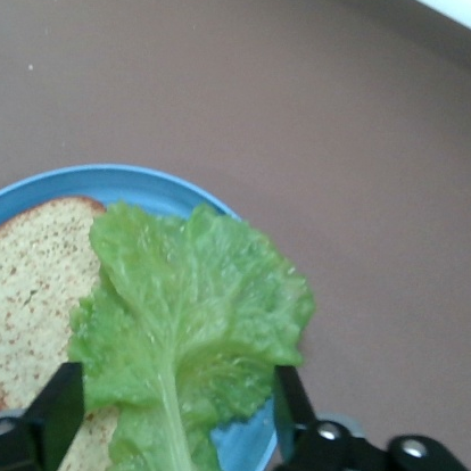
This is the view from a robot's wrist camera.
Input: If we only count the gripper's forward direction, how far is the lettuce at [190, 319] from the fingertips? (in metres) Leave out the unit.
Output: 0.029
